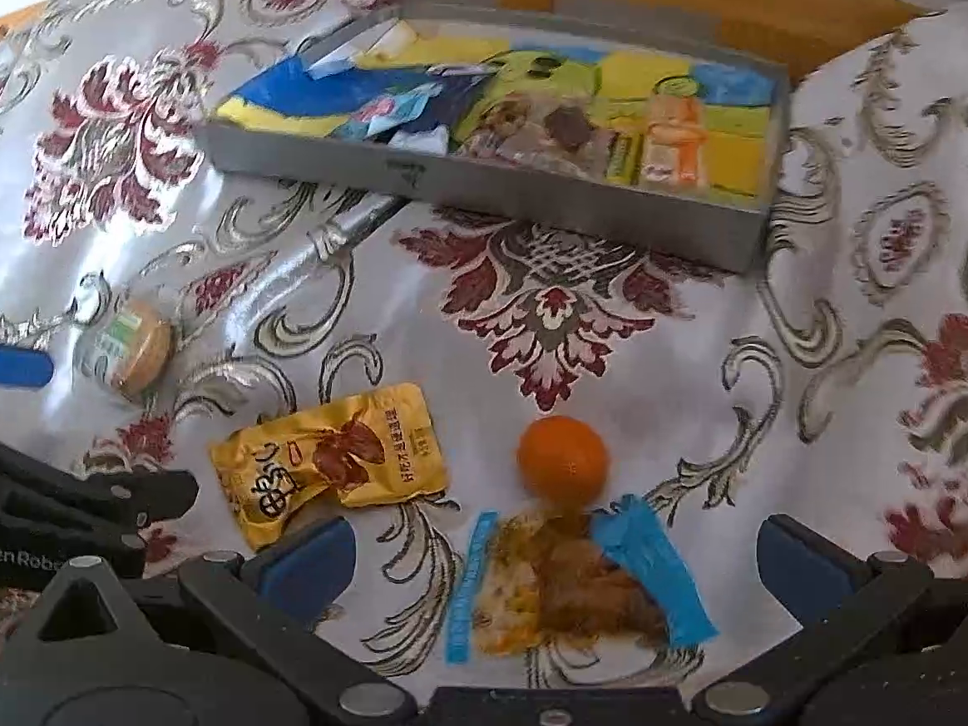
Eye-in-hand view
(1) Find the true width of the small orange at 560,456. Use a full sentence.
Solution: The small orange at 560,456 measures 3.8 centimeters across.
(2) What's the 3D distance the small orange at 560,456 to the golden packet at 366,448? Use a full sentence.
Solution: Measured point to point, the small orange at 560,456 and the golden packet at 366,448 are 8.5 centimeters apart.
